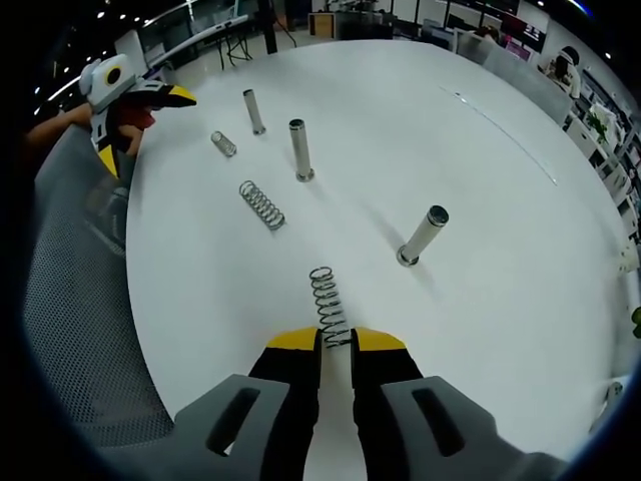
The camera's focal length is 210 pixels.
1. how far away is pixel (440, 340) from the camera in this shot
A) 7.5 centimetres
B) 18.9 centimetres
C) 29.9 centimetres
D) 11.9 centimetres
D
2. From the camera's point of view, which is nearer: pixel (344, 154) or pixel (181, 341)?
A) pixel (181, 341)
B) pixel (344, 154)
A
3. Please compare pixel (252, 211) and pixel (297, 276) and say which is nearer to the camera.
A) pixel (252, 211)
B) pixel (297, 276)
B
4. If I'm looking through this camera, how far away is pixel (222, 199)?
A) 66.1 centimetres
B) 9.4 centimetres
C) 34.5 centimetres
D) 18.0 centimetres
D
